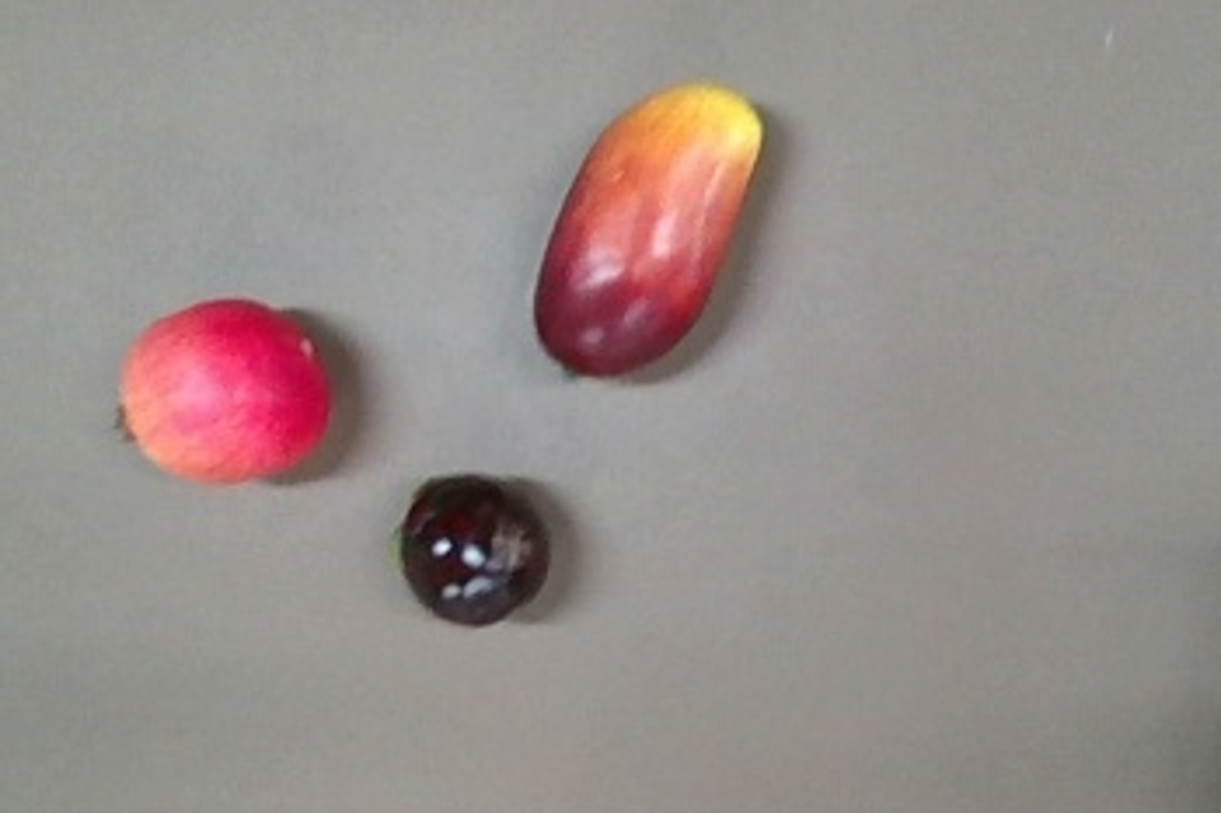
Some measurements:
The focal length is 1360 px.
how long is the red-and-yellow mango-like fruit near (650, 218) actually, not in the image -> About 118 mm, I think.
